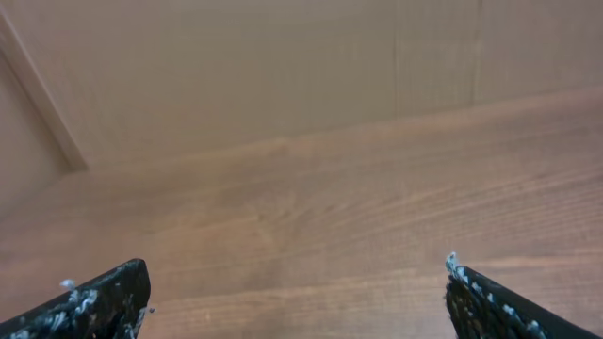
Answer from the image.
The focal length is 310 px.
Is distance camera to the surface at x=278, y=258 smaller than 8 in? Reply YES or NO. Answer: NO
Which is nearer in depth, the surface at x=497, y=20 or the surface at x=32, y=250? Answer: the surface at x=32, y=250
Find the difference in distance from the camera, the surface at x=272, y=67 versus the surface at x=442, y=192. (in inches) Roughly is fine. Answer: 7 in
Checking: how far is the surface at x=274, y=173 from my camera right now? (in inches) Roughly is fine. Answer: 20 in
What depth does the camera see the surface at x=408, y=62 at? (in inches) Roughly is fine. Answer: 22 in
